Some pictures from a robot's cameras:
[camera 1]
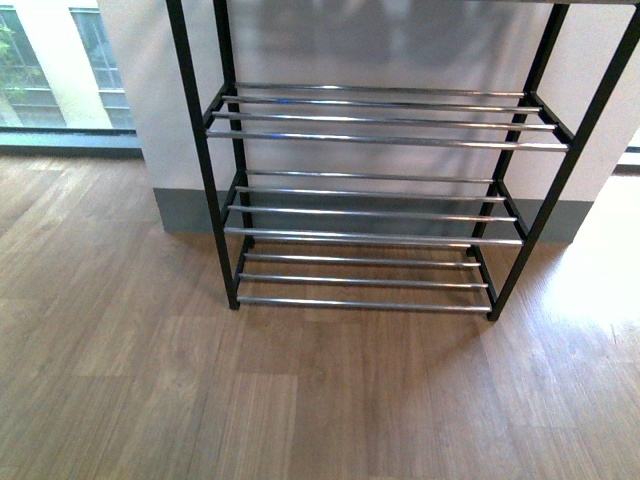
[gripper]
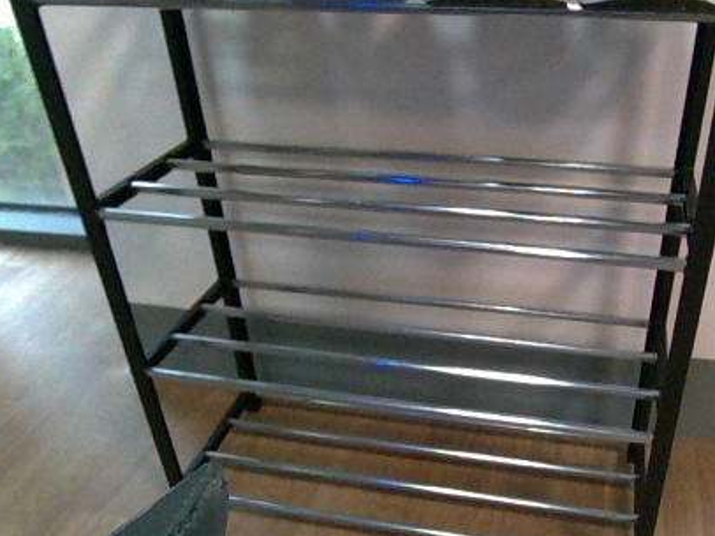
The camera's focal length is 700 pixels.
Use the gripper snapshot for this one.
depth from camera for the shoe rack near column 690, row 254 Close to 49.5 cm.
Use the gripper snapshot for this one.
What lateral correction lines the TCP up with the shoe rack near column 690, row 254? It's 15.2 cm to the right.
